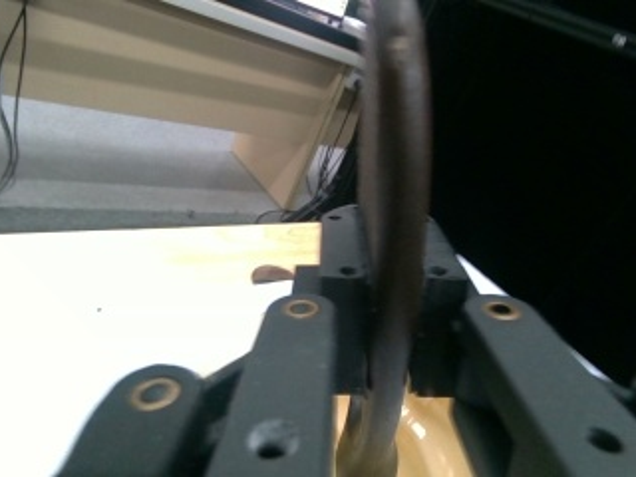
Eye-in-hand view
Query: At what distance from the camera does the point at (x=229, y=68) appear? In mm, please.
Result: ~1435 mm
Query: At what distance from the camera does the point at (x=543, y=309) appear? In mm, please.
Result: ~1090 mm
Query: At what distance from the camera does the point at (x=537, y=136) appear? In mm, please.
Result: ~1072 mm
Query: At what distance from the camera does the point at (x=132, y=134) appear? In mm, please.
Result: ~1993 mm
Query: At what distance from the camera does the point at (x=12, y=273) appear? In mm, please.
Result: ~272 mm
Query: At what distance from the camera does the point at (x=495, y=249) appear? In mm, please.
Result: ~1178 mm
